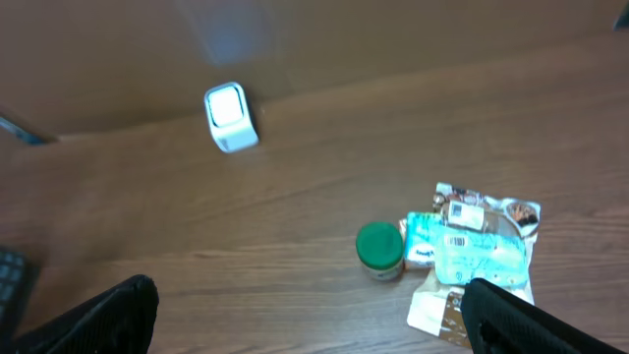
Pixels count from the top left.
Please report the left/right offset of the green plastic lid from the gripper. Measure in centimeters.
9.2 cm right
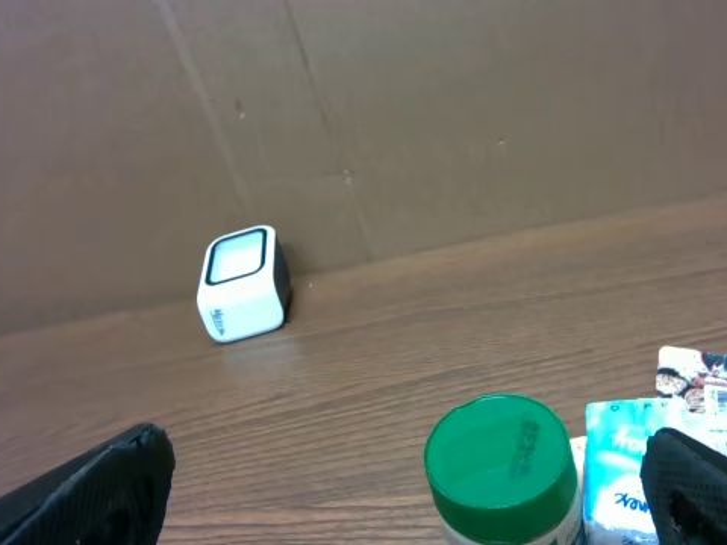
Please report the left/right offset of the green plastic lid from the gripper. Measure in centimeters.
3.8 cm right
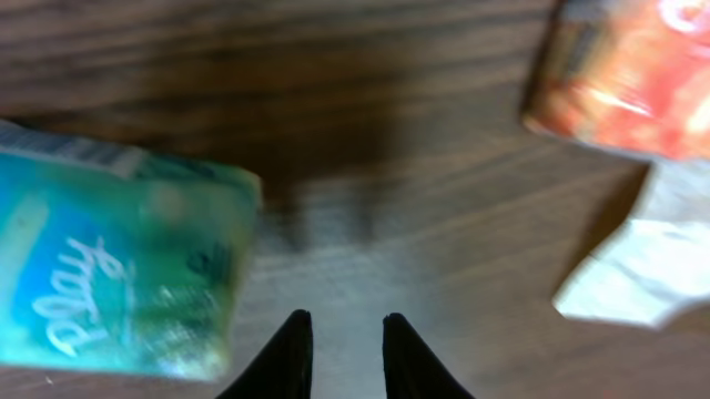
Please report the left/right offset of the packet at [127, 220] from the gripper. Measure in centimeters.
4.6 cm left
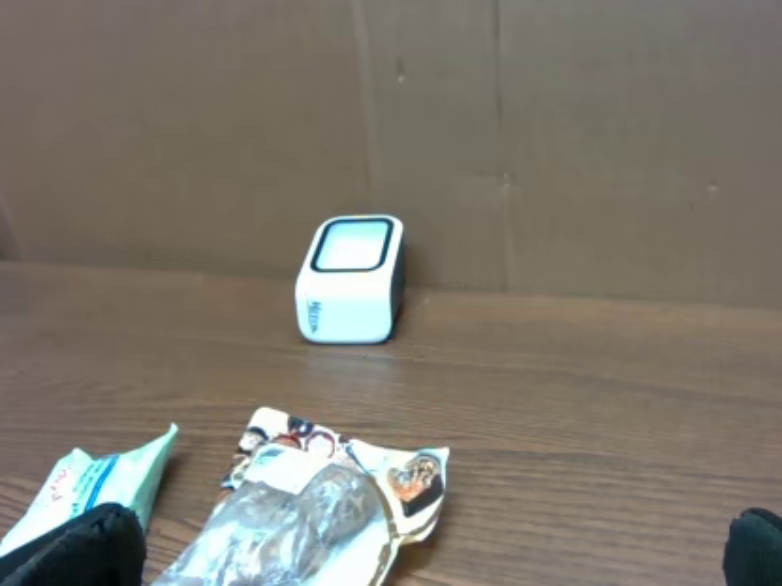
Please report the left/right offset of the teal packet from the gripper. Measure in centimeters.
19.7 cm left
